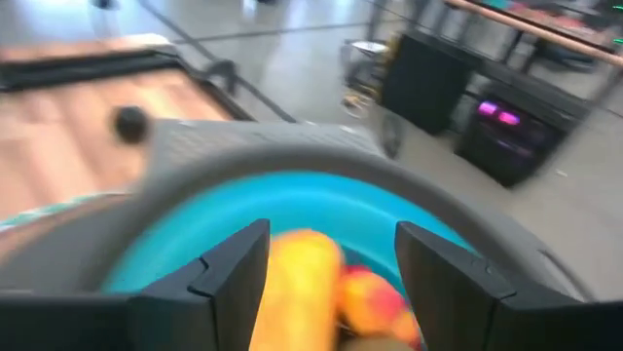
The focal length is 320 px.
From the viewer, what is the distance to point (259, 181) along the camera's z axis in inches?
7.21

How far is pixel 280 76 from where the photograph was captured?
106.58 inches

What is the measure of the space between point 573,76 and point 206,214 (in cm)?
321.7

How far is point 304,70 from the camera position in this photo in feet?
9.417

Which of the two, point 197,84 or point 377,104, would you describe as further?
point 377,104

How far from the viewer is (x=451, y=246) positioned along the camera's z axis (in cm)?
8.3

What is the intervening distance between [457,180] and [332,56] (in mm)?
1883

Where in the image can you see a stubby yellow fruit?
(300, 278)

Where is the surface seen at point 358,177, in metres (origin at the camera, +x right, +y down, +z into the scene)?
(0.030, 0.000, 0.192)

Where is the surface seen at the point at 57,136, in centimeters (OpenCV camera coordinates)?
(-38.4, -6.3, 47.8)

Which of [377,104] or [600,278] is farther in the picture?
[377,104]

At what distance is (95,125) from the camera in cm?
51.2

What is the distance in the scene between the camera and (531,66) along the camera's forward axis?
233.0 cm

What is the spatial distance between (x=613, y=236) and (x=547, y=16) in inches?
59.37

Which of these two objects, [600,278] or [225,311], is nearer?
[225,311]

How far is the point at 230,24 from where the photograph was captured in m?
3.378

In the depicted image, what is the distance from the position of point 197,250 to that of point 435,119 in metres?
2.465

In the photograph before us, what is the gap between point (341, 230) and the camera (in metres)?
0.195
